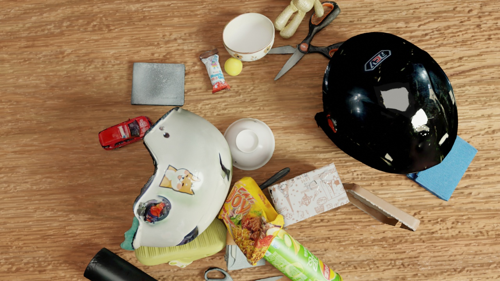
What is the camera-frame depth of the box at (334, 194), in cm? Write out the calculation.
Edge pixels: (277, 212), (414, 217)
True size across the view ≈ 26.9 cm
Apparent size = √((414 - 277)² + (217 - 212)²) = 137 px
Focal length ≈ 360 px
Depth = focal length × true size / apparent size = 360 × 26.9 / 137 = 70.7 cm
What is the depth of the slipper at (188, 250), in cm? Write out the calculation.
Edge pixels: (138, 261), (226, 228)
True size across the view ≈ 19.6 cm
Apparent size = √((226 - 138)² + (261 - 228)²) = 94 px
Depth = focal length × true size / apparent size = 360 × 19.6 / 94 = 75.1 cm
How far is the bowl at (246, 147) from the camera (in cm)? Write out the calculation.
Edge pixels: (249, 118), (249, 170)
True size across the view ≈ 11.3 cm
Apparent size = 170 - 118 = 52 px
Depth = focal length × true size / apparent size = 360 × 11.3 / 52 = 78.2 cm
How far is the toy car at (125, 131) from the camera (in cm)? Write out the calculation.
Edge pixels: (100, 143), (151, 122)
True size across the view ≈ 12.2 cm
Apparent size = √((151 - 100)² + (143 - 122)²) = 55 px
Depth = focal length × true size / apparent size = 360 × 12.2 / 55 = 79.9 cm
